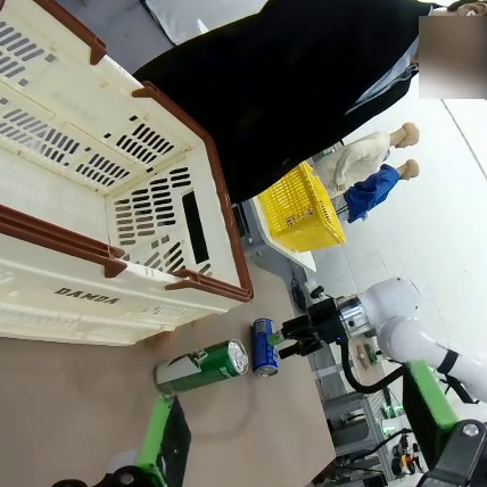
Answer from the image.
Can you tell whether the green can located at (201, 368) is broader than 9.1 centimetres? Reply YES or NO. NO
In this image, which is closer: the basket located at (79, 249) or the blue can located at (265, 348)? The basket
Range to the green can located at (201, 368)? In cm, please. About 54.9 centimetres
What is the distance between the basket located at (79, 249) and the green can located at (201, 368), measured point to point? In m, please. About 0.339 metres
